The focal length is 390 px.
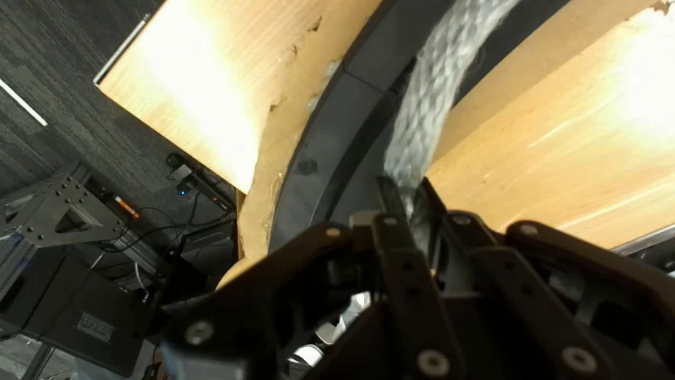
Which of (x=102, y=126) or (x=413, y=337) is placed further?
(x=102, y=126)

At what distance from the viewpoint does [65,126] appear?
1.408 metres

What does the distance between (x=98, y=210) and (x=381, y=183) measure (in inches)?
66.86

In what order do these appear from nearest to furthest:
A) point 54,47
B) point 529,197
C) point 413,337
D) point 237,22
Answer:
1. point 413,337
2. point 237,22
3. point 529,197
4. point 54,47

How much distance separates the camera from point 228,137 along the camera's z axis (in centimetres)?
31.2

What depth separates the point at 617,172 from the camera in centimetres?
34.0

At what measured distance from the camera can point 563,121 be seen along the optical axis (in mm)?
307

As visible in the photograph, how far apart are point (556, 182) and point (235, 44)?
0.958ft

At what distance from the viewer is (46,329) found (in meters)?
1.387

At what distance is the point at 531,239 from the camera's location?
4.58 inches

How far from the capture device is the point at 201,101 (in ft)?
0.954

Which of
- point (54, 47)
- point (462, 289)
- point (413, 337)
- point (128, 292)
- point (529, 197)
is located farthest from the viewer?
point (128, 292)

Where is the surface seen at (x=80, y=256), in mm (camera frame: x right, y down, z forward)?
(-1161, 293, 1745)

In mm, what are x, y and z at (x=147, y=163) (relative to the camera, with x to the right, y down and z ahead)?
(-737, -108, 1496)

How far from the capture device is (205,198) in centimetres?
161.1

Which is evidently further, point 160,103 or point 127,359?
point 127,359

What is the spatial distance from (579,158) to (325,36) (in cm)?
23.9

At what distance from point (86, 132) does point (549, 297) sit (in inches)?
65.77

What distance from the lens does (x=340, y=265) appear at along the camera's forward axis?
117 millimetres

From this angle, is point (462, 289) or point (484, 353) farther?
point (462, 289)

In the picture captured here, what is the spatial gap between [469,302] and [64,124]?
1.684 m

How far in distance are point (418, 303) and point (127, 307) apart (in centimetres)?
191.4

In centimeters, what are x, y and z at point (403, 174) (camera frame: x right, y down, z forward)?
(2.6, -0.7, 15.6)
